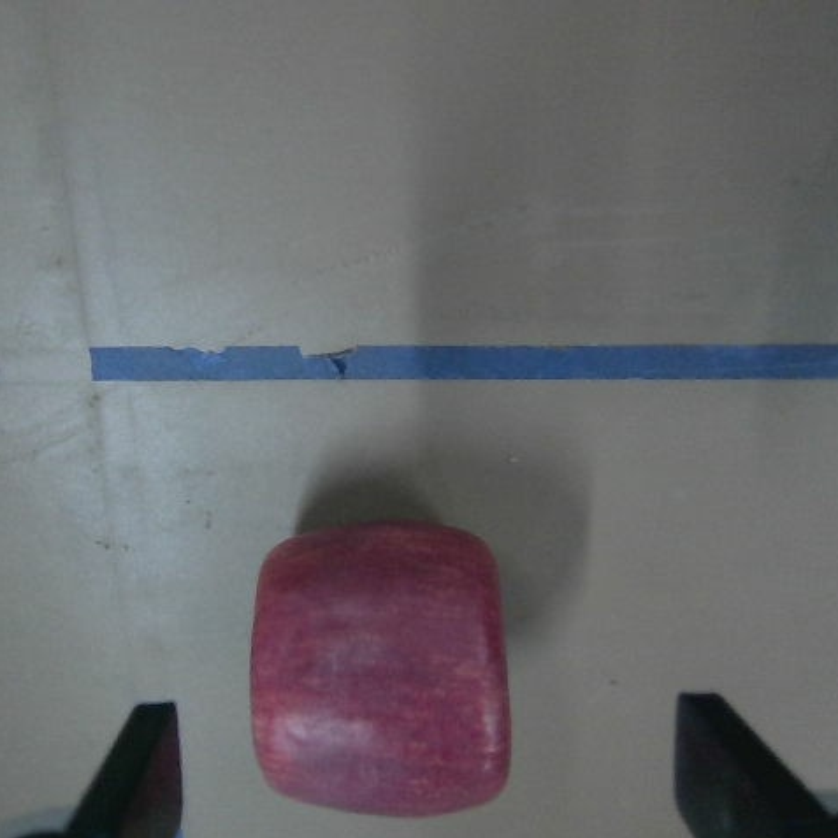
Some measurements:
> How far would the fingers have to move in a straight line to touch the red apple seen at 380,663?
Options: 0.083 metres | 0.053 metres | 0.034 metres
0.034 metres
